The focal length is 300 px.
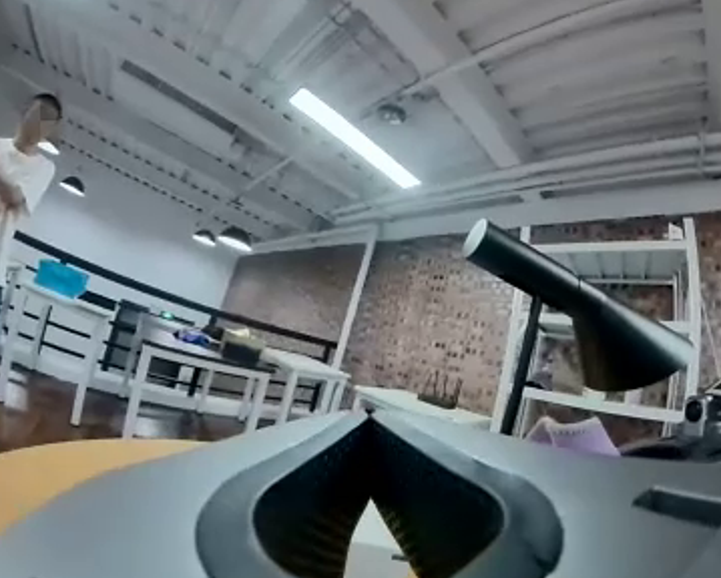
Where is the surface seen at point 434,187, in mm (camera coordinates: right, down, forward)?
(663, -899, 2549)

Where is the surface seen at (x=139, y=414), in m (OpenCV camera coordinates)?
(-1.690, 1.004, 2.007)

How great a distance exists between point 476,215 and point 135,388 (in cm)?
294.1

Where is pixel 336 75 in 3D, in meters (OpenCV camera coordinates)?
(-0.203, -1.673, 2.033)

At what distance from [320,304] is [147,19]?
368.0cm

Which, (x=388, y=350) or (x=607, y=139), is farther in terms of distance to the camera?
(x=388, y=350)

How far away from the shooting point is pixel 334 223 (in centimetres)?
419.1

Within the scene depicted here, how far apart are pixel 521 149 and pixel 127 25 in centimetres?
348.1

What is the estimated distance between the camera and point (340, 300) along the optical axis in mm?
3855

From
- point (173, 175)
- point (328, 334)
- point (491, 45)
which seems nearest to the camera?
point (491, 45)

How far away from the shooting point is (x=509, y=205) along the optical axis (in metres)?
2.516

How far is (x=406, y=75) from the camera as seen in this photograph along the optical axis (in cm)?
187.9

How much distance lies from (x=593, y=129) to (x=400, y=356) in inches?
102.16

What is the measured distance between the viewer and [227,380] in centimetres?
338.0

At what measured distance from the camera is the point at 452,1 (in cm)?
124.6

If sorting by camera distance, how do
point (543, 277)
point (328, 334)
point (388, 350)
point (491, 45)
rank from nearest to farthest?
point (543, 277) < point (491, 45) < point (388, 350) < point (328, 334)

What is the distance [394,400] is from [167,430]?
1.645m

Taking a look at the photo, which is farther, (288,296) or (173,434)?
(288,296)

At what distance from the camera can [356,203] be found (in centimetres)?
337.0

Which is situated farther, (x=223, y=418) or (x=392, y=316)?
(x=392, y=316)

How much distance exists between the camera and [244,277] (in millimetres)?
5897

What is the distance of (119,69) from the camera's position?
6.353 ft

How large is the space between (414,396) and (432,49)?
90.43 inches
